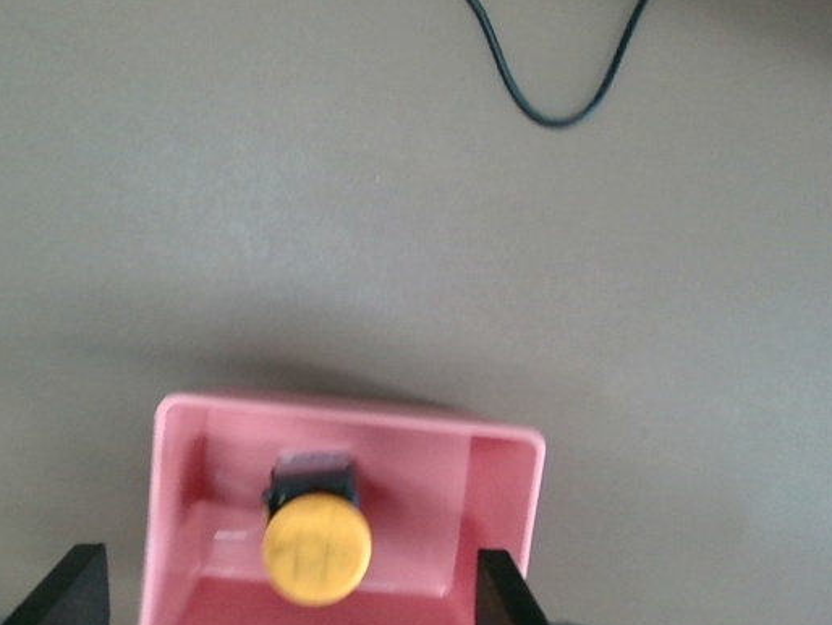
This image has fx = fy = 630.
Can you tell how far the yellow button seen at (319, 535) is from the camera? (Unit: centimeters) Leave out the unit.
22.1
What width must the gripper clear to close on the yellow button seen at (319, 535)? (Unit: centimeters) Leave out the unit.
3.9
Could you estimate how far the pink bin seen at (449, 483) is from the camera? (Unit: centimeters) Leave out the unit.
30.5
